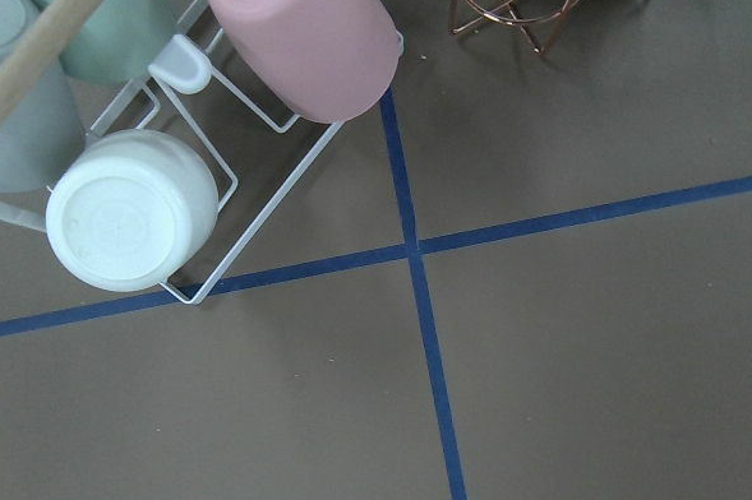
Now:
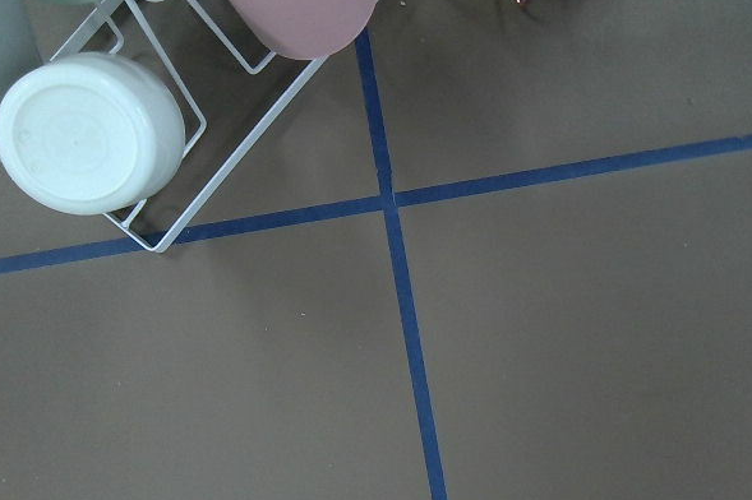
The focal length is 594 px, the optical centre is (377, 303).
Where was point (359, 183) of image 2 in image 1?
[384, 232]
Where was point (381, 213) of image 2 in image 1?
[406, 261]
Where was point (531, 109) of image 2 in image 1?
[552, 154]
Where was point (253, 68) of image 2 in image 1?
[280, 127]
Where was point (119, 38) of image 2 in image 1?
[154, 103]
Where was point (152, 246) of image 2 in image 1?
[189, 299]
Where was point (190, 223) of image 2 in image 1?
[224, 276]
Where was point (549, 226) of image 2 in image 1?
[572, 269]
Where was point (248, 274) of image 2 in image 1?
[279, 323]
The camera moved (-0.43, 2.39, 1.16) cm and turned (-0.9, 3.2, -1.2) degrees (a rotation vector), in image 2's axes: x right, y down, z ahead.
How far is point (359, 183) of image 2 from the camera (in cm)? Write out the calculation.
Match in image 1: (384, 232)
Lens distortion: small
Without the rotation = (384, 232) rotated by (0.9, -3.2, 1.2) degrees = (352, 222)
Parallax in y = 222 − 183 = 39 px
Pixels from centre = 222 − 303 = -81 px
Depth = (focal length × move down − pixels from centre × move ahead) / parallax = (594 × 2.39 − (-81) × 1.16) / 39 = (1419.66 − (-93.96)) / 39 = 1513.62 / 39 = 38.8 cm
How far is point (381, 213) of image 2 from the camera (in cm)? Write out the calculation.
Match in image 1: (406, 261)
Lens distortion: small
Without the rotation = (406, 261) rotated by (0.9, -3.2, 1.2) degrees = (374, 252)
Parallax in y = 252 − 213 = 39 px
Pixels from centre = 252 − 303 = -51 px
Depth = (focal length × move down − pixels from centre × move ahead) / parallax = (594 × 2.39 − (-51) × 1.16) / 39 = (1419.66 − (-59.16)) / 39 = 1478.82 / 39 = 37.9 cm
